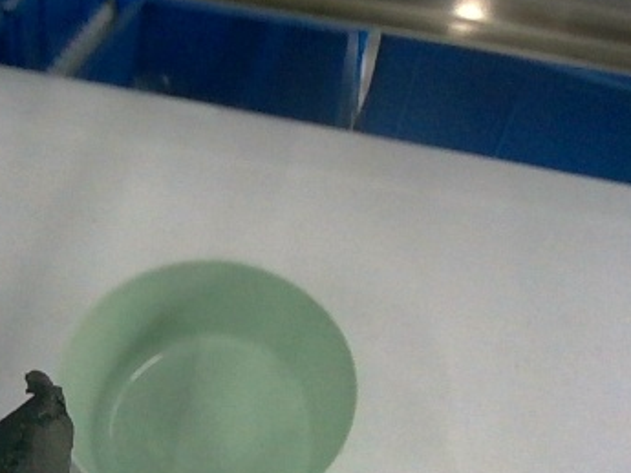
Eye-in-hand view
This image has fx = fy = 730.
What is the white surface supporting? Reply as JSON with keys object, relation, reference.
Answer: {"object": "green bowl", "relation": "on", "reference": "white surface"}
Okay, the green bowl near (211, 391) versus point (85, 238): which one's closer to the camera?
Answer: the green bowl near (211, 391)
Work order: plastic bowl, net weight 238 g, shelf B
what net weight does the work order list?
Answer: 238 g
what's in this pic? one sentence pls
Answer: A light green bowl sits on a white surface, with a dark gripper tip at the lower left and a blue area and a metallic strip at the top.
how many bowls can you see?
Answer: There is one bowl.
